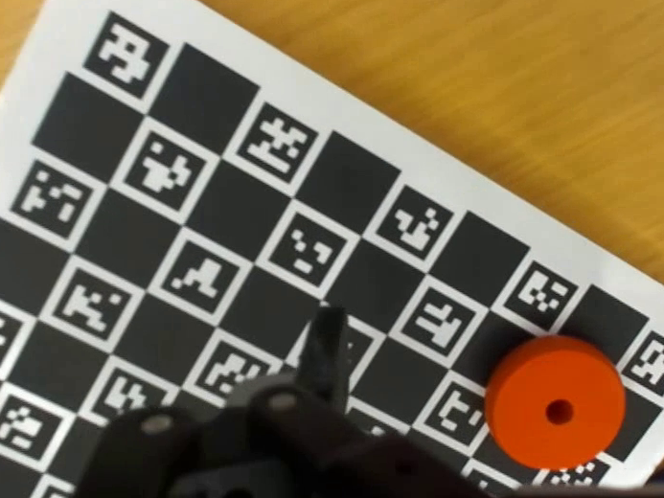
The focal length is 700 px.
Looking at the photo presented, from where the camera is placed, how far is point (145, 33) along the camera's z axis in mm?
168

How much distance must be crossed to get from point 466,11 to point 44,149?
0.109 m

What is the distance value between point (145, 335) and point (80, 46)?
7.3 centimetres

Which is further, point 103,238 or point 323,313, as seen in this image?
point 103,238

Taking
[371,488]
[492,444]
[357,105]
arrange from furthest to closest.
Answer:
[492,444], [357,105], [371,488]

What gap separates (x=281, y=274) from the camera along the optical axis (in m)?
0.183

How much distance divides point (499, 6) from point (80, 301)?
131 mm

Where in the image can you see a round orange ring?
(551, 379)

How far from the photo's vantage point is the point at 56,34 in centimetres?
16.8

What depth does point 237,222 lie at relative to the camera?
0.590 feet

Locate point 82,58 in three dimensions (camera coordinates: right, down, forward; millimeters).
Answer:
(-57, -44, 170)

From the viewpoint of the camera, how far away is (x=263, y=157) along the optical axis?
175mm

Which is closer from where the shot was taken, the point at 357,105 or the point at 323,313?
the point at 323,313

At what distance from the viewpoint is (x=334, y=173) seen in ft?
0.577

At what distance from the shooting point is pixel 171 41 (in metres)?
0.168

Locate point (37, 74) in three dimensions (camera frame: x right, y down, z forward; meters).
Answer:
(-0.068, -0.041, 0.171)

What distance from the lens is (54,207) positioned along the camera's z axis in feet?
0.590

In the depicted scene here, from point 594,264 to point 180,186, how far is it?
0.108 meters
